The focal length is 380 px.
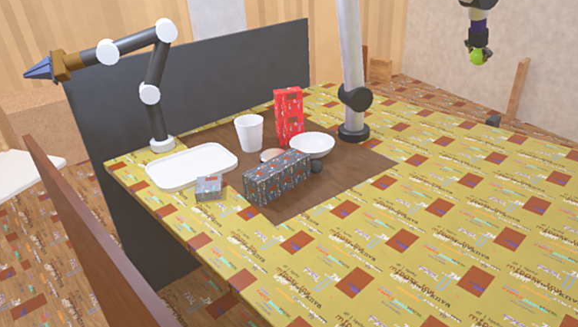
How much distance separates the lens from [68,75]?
1049 millimetres

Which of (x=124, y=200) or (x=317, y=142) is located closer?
(x=317, y=142)

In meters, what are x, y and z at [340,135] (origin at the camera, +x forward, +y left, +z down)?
(1.258, -0.174, -0.094)

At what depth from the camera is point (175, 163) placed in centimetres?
118.7

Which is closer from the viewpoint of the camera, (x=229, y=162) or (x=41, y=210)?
(x=229, y=162)

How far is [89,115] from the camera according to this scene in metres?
1.263

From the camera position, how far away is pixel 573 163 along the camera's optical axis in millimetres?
1068

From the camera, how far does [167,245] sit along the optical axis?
5.468 feet

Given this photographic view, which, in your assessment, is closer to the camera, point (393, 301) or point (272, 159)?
point (393, 301)

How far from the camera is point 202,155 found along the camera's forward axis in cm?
122.5

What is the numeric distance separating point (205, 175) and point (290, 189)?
256 millimetres

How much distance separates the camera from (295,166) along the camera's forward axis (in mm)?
1017

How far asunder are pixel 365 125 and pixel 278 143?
0.991ft

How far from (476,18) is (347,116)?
513mm

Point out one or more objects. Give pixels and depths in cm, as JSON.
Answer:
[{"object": "bowl", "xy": [313, 143], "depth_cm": 123.4}, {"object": "tray", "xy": [190, 166], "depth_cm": 116.5}, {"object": "box", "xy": [208, 188], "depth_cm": 101.3}]

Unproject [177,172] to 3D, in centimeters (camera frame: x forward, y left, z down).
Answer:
(114.2, 33.4, 2.7)

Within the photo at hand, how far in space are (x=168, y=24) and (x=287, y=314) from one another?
33.82 inches

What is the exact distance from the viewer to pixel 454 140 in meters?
1.227
